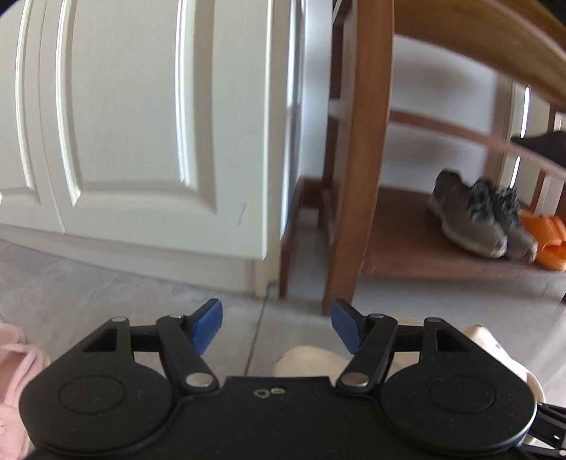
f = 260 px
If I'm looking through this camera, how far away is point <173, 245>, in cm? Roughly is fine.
35 cm
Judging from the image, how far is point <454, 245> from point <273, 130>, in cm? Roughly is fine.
33 cm
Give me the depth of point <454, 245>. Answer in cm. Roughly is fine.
37 cm
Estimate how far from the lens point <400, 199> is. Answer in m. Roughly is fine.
0.53 m
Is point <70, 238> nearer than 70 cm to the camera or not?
yes
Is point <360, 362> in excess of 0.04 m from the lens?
yes
